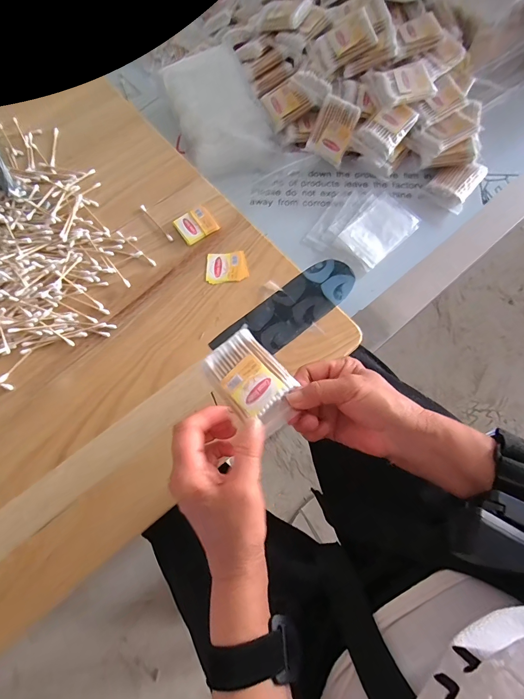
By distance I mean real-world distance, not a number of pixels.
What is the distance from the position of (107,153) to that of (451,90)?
20.45 inches

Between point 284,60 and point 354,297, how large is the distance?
0.392m

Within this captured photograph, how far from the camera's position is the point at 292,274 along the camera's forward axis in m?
0.424

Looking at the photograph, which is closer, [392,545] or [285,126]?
[392,545]

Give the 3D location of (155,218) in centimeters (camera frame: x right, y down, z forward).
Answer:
(-14.1, -17.4, 45.6)

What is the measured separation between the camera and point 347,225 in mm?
498

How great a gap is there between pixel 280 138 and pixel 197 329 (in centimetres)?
35.3

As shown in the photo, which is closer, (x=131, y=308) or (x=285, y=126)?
(x=131, y=308)

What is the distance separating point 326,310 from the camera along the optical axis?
40.8cm

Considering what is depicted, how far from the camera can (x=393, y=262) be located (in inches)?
19.11

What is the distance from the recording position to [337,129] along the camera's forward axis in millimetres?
503

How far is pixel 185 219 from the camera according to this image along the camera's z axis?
1.462ft

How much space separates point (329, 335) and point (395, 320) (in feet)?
1.983

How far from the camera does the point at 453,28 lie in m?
0.526

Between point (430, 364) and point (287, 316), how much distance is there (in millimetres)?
646

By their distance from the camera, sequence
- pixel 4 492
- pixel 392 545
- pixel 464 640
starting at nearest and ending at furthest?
1. pixel 464 640
2. pixel 392 545
3. pixel 4 492

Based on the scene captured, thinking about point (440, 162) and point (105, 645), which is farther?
point (105, 645)

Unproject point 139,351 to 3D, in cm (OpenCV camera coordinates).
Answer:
(-14.2, 0.2, 40.0)

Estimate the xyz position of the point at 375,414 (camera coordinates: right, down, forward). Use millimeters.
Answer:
(92, 52, 279)

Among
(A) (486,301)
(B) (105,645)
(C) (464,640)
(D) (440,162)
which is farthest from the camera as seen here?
(A) (486,301)

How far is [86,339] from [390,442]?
1.137 feet

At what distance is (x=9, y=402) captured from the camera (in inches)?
15.05

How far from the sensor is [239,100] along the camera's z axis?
20.52 inches
